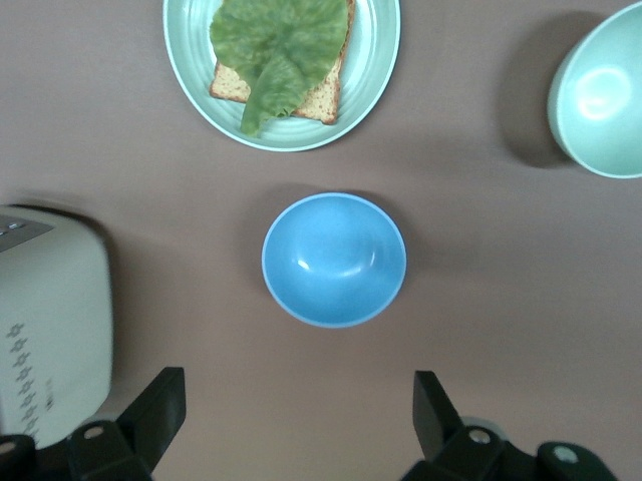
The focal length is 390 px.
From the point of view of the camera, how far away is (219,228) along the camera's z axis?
414 millimetres

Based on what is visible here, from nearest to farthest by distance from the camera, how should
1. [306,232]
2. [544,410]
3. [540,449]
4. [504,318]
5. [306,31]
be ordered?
[540,449] → [306,31] → [306,232] → [504,318] → [544,410]

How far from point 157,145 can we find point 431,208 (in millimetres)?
284

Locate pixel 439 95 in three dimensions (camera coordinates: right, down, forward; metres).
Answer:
(0.108, -0.140, 0.363)

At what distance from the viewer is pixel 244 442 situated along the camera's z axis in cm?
50.9

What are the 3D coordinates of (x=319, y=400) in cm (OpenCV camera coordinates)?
(-0.6, 19.4, 48.3)

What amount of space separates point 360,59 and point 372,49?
13mm

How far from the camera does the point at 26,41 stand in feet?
1.170

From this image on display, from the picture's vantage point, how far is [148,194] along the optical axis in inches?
15.86

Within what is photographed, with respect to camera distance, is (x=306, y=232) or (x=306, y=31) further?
(x=306, y=232)

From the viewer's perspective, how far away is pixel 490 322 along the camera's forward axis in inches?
17.32

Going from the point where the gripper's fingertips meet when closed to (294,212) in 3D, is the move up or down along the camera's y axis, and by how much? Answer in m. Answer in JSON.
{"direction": "up", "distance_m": 0.092}

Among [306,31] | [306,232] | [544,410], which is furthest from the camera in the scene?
[544,410]

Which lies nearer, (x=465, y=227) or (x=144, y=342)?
(x=465, y=227)

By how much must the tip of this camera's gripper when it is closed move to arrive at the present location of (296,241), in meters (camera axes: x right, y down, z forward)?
(-0.018, -0.066, 0.233)

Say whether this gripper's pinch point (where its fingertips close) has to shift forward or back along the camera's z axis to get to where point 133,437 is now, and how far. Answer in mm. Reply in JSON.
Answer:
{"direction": "back", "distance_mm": 50}

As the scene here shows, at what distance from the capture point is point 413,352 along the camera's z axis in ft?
1.498

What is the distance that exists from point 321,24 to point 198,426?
486 millimetres

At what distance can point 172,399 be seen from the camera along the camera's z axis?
0.138 m

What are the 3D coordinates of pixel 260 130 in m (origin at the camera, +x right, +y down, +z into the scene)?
(-0.061, -0.108, 0.368)

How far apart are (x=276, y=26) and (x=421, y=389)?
0.305 metres

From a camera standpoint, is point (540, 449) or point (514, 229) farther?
point (514, 229)

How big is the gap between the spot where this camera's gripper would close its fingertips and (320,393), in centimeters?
33.8

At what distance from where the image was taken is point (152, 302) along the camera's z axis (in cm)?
44.5

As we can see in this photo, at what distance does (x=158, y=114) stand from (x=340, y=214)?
0.662 ft

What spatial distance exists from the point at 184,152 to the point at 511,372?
0.444 m

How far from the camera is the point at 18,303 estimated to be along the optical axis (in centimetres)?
29.3
